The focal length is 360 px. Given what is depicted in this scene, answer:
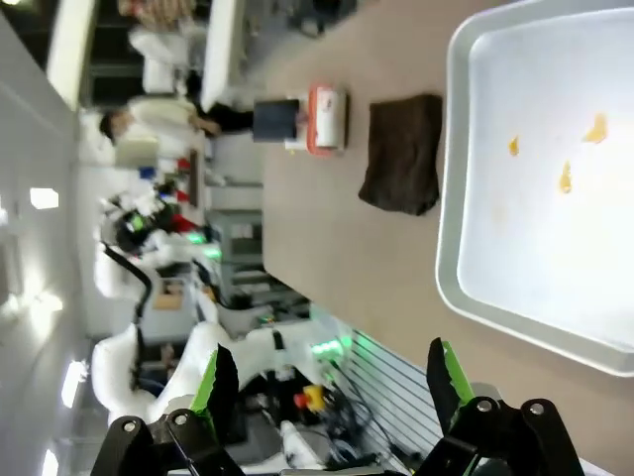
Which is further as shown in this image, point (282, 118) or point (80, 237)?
point (80, 237)

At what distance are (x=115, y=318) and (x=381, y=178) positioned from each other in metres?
5.884

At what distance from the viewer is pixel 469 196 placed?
0.410 metres

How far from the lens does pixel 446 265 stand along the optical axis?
0.426m

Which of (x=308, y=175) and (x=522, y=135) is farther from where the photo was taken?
(x=308, y=175)

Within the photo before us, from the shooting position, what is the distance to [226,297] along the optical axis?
2296 mm

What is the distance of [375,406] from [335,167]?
0.569 m

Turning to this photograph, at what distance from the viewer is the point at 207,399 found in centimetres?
10.7

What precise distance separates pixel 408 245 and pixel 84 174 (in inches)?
226.70

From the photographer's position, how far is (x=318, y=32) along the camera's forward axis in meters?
2.018

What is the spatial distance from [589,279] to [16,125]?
13.130ft

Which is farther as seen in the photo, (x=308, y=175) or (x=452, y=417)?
(x=308, y=175)

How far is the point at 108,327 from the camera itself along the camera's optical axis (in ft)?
16.853

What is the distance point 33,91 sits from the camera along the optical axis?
9.148ft

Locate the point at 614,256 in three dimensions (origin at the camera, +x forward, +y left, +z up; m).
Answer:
(0.248, -0.270, -0.011)

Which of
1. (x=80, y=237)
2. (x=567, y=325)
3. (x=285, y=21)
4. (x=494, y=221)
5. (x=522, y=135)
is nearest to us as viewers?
(x=567, y=325)

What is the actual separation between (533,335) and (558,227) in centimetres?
11.1

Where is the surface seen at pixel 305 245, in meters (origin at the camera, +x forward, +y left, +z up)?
(0.845, 0.026, -0.002)

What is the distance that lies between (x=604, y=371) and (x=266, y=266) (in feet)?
3.114

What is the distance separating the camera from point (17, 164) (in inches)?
100.84

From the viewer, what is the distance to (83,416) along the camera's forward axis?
3299mm

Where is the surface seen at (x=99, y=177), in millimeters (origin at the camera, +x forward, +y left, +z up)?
(4917, 3410, 1062)

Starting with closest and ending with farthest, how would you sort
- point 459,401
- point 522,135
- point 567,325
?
point 459,401 → point 567,325 → point 522,135
